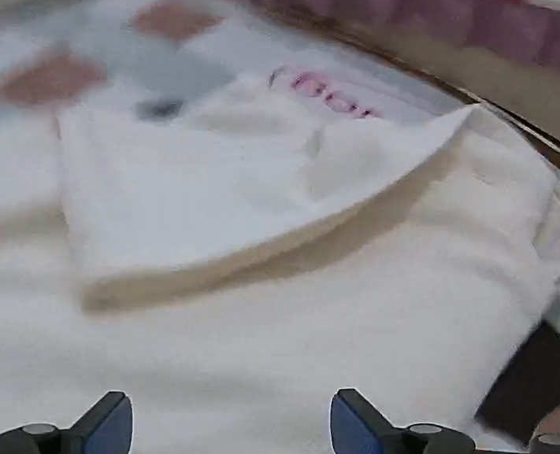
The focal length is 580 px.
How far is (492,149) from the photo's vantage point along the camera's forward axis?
233mm

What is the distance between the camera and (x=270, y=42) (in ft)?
1.44

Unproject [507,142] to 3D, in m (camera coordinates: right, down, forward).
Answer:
(0.099, -0.037, 0.236)

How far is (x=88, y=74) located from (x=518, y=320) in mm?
318

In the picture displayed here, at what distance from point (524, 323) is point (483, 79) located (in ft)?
0.88

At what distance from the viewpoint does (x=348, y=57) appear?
43.8cm

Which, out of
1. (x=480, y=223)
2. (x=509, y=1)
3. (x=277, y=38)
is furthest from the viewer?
(x=277, y=38)

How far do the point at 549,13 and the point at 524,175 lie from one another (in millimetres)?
207

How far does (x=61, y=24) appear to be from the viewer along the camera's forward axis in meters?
0.43

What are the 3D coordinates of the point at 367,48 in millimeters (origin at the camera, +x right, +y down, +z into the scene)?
(72, -145, 452)

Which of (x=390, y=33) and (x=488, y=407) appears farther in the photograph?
(x=390, y=33)

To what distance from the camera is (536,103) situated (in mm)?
405

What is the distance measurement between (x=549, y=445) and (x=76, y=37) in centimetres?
42.9

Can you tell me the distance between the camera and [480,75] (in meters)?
0.42

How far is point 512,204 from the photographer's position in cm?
22.5

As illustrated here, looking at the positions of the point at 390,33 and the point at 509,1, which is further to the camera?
the point at 390,33

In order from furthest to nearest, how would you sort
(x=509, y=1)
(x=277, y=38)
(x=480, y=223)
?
1. (x=277, y=38)
2. (x=509, y=1)
3. (x=480, y=223)

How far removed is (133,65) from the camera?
0.39m

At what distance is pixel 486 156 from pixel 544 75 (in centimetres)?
20.8

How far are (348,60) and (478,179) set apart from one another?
0.23 m

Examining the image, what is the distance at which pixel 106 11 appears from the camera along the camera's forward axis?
0.45 metres

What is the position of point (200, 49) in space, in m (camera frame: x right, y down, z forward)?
(-0.058, -0.134, 0.419)
